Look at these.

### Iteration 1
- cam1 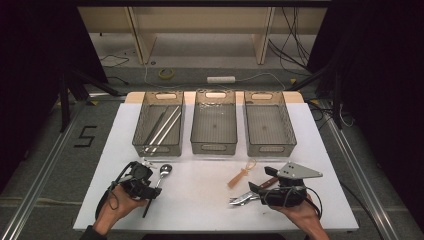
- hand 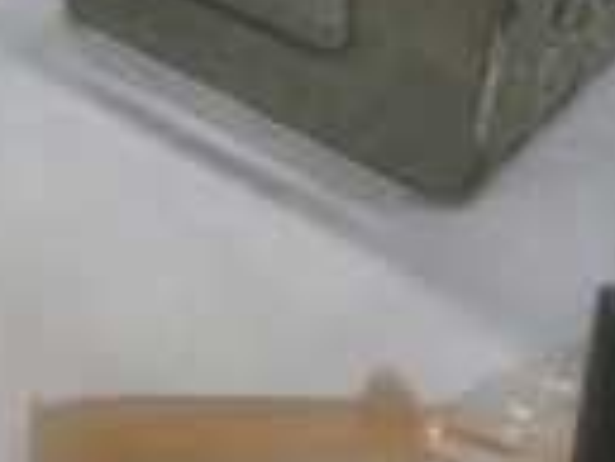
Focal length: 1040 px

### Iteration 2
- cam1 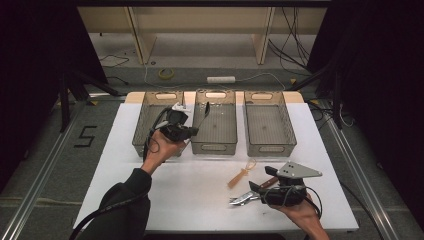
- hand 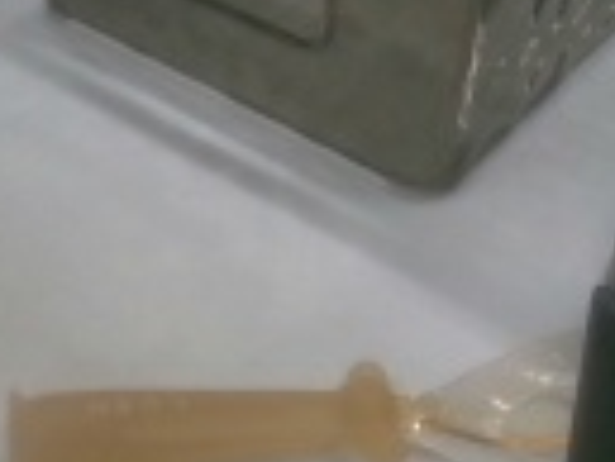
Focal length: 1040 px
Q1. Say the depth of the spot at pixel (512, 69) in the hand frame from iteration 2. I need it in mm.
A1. approx. 263 mm

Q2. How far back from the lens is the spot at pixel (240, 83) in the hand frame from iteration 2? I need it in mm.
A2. approx. 287 mm

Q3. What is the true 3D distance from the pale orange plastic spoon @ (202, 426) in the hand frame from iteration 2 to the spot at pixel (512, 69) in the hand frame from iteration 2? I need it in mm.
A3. approx. 119 mm

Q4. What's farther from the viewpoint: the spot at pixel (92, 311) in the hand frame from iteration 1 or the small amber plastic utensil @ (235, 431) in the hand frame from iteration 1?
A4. the spot at pixel (92, 311) in the hand frame from iteration 1

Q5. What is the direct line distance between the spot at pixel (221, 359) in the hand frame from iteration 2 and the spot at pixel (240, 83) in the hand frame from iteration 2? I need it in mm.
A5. approx. 88 mm

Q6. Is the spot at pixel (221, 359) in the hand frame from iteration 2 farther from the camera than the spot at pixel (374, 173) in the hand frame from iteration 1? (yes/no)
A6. no

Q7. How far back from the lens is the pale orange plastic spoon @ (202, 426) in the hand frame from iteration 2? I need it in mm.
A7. approx. 204 mm

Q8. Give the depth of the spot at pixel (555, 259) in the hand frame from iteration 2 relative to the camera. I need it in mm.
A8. approx. 257 mm

